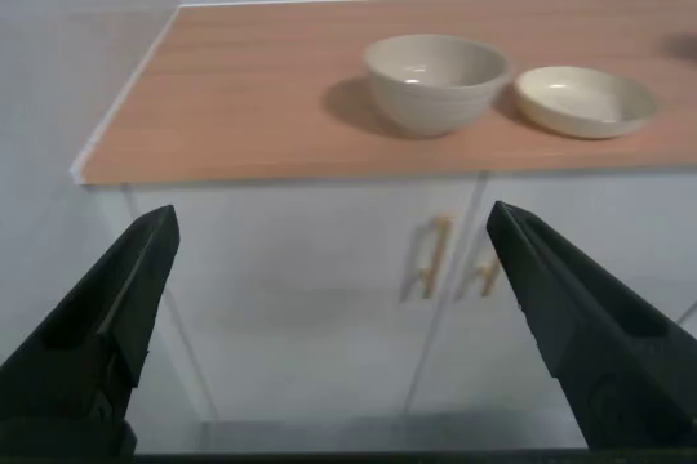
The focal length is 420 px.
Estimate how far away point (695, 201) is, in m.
0.463
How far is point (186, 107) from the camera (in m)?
0.434
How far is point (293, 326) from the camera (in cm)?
59.6
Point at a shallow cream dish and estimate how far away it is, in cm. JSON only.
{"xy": [585, 99], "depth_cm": 46.1}
